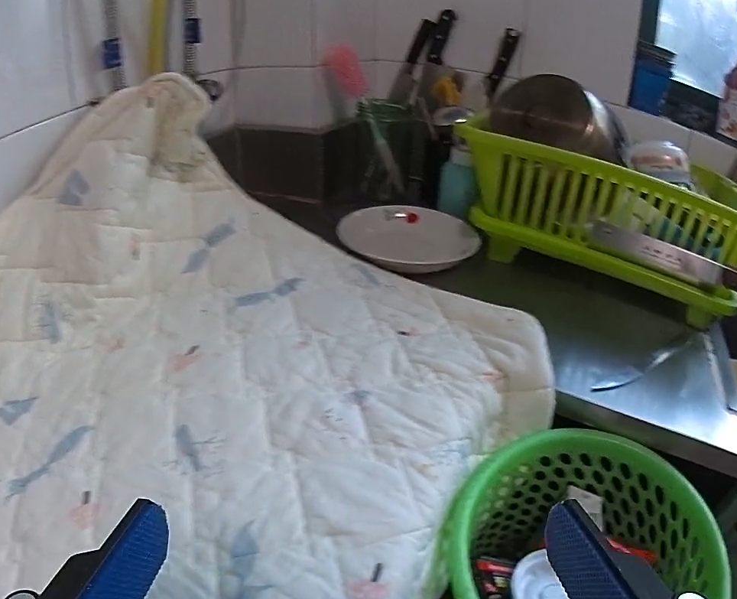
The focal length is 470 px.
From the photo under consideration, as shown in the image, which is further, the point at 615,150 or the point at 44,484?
the point at 615,150

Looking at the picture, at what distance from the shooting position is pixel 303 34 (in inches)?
25.90

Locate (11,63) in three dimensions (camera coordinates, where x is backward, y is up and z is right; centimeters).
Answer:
(-37.5, 29.4, -40.0)

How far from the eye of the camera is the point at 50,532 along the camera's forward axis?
0.826 feet

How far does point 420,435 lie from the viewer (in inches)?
13.92

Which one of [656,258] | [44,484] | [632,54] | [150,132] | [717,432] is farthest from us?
[632,54]

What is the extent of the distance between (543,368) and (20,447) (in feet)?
1.584

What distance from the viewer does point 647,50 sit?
64.5 cm

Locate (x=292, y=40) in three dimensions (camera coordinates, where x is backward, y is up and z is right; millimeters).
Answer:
(-669, 420, -116)

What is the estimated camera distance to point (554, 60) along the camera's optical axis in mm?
720

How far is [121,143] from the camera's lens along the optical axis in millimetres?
445

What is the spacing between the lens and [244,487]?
12.03 inches

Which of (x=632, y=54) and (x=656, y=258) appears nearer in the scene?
(x=656, y=258)

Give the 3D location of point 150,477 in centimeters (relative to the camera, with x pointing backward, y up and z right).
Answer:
(-30.5, -12.8, -16.3)

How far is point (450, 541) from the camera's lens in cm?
31.8

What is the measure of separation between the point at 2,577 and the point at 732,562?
2.517 ft

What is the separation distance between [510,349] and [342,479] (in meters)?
0.211

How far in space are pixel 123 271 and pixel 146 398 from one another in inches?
6.92

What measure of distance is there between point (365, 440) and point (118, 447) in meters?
0.200

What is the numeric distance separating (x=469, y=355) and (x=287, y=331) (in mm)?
177

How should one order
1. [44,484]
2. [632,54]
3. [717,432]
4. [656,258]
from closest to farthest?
[44,484]
[717,432]
[656,258]
[632,54]

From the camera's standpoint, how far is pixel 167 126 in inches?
18.77

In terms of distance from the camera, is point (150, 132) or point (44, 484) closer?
point (44, 484)
